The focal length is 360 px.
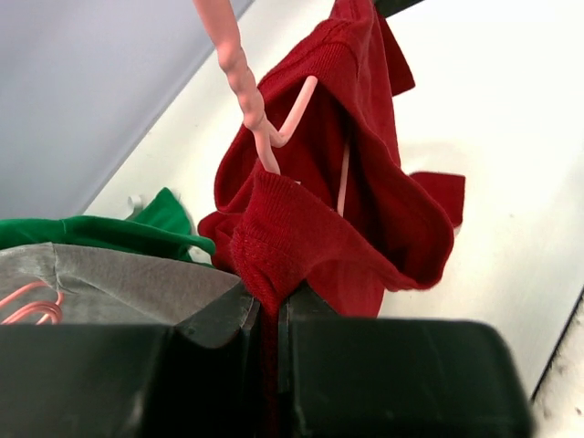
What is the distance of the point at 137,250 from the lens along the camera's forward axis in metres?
0.333

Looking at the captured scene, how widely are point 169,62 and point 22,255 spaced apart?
0.557 metres

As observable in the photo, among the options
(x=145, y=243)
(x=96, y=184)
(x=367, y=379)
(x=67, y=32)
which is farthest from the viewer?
(x=96, y=184)

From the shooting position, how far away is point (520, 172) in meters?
0.448

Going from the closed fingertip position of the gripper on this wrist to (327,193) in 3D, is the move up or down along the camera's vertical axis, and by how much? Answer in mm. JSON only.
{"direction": "up", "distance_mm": 32}

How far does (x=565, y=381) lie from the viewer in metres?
0.356

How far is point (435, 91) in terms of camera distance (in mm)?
528

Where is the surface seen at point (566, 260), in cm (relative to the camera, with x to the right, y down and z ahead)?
(31.3, 4.0, 39.7)

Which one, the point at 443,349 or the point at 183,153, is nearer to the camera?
the point at 443,349

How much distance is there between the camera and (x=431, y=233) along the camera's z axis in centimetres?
19.4

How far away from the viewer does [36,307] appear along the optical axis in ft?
0.876

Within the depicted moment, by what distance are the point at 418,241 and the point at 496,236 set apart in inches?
11.54

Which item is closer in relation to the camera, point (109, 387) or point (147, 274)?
point (109, 387)

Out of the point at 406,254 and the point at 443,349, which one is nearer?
the point at 443,349

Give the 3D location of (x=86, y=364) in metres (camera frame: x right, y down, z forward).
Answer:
(-0.018, 0.013, 0.032)

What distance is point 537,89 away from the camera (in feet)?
1.583

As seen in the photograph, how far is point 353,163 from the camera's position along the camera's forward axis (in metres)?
0.181

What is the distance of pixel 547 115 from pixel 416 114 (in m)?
0.166

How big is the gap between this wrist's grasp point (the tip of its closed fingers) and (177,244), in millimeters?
249

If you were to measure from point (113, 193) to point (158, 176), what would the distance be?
94 millimetres

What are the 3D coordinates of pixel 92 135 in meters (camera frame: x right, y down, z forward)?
(-0.350, -0.159, 0.631)

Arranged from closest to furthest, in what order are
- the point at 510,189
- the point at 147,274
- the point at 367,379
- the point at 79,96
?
the point at 367,379 → the point at 147,274 → the point at 510,189 → the point at 79,96

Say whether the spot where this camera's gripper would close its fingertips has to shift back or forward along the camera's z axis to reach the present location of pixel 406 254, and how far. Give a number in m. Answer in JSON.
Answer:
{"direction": "forward", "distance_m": 0.049}

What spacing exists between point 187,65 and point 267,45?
0.169 m

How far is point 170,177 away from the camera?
0.616 m

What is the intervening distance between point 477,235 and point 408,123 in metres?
0.191

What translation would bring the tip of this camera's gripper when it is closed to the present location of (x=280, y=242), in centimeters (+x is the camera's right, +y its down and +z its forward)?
(0.3, -1.2, -4.4)
